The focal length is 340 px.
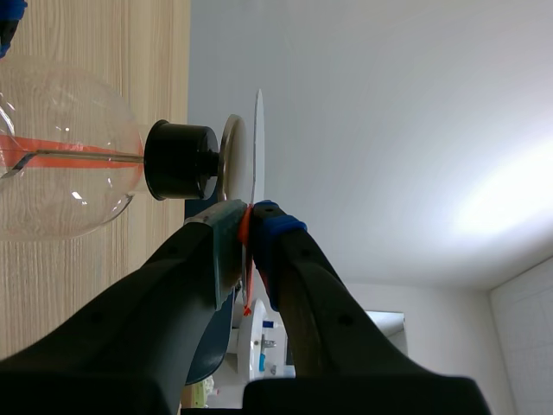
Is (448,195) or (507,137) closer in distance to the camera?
(507,137)

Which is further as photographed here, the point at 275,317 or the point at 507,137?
the point at 275,317

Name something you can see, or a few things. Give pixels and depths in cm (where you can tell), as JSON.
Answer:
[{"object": "black stopper", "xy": [180, 161], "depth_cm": 15.2}, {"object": "metal cap", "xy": [232, 156]}]

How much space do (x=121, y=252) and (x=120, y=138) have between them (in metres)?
0.245

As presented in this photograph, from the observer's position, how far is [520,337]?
2148 millimetres

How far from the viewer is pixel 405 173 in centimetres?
146.1

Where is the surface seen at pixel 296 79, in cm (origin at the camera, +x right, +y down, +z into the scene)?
(4.8, -40.9, 110.0)

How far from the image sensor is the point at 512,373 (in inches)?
86.40

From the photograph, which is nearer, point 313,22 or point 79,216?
point 79,216

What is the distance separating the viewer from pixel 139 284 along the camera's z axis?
7.3cm

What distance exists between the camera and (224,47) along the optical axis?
1023 millimetres

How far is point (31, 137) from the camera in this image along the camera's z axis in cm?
13.9

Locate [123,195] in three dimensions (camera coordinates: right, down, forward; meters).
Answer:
(-0.079, -0.005, 0.167)

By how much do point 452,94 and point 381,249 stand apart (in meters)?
1.179

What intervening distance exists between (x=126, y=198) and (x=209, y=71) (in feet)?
3.367

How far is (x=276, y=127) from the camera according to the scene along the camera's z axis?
4.227 ft

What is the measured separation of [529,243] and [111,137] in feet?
7.398

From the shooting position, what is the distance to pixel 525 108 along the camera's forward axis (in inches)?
44.23
